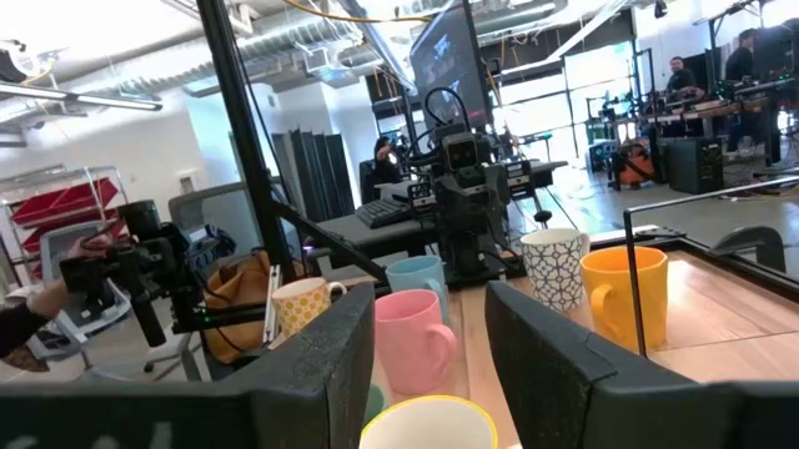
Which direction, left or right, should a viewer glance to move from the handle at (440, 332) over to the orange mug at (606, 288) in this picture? Right
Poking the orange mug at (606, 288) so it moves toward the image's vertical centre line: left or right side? Right
